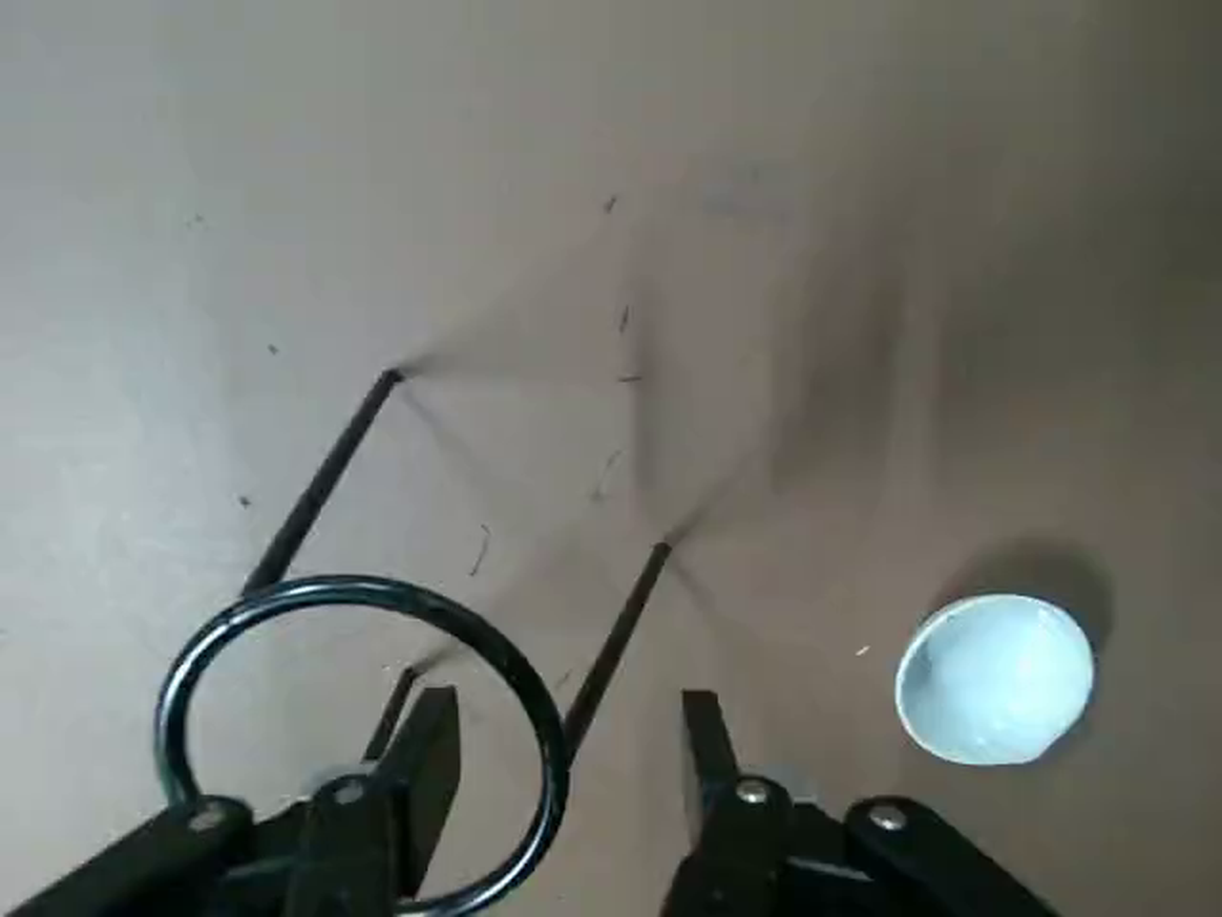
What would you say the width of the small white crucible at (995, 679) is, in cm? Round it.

6 centimeters

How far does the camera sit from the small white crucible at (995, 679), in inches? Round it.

11 inches

